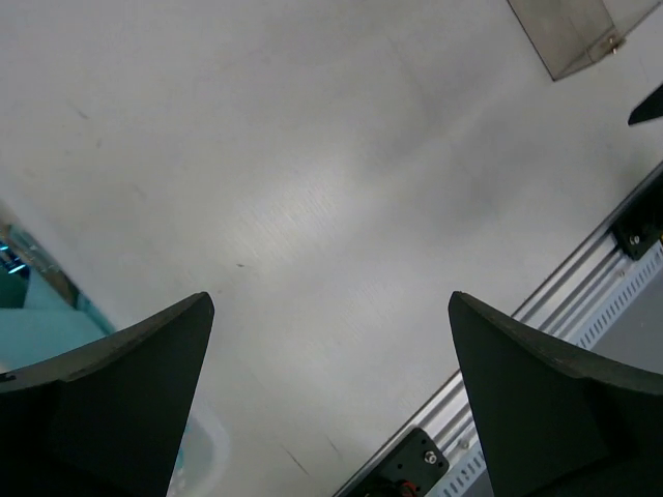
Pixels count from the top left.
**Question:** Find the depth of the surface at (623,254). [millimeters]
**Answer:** 602 mm

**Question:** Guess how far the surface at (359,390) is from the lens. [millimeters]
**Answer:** 482 mm

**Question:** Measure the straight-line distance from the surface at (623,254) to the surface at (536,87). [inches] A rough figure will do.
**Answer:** 11 in

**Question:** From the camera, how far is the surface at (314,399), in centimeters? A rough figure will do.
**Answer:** 47 cm

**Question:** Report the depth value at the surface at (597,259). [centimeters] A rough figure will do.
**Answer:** 59 cm

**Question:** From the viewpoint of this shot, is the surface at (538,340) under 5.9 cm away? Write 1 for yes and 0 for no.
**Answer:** 0

